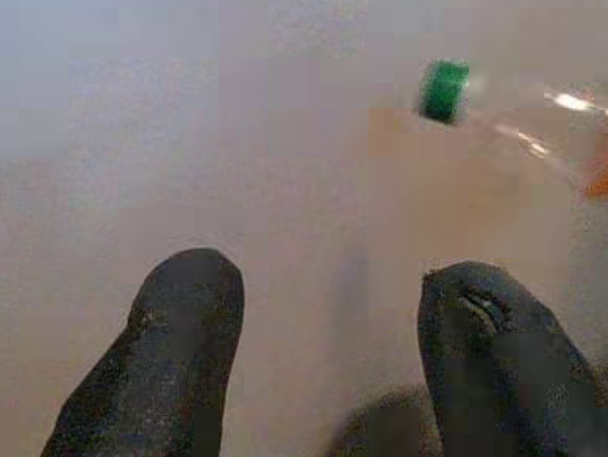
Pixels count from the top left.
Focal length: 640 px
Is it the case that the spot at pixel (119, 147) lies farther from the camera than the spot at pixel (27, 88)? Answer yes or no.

yes

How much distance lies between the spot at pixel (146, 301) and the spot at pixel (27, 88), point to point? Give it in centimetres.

26.3 centimeters

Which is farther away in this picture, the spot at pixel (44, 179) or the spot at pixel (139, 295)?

the spot at pixel (44, 179)

